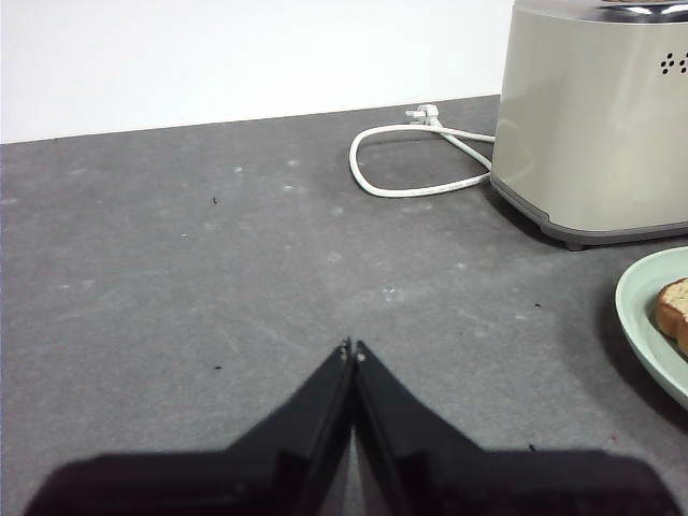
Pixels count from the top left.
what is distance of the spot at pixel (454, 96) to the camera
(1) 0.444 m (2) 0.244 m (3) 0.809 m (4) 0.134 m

3

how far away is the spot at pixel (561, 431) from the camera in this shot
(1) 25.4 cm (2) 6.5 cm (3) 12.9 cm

1

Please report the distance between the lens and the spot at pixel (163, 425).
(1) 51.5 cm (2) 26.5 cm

2

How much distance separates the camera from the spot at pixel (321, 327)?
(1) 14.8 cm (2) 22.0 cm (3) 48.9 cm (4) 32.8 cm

4

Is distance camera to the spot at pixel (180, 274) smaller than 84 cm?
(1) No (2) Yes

2

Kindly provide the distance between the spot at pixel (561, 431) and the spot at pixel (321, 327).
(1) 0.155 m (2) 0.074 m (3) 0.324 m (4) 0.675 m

1

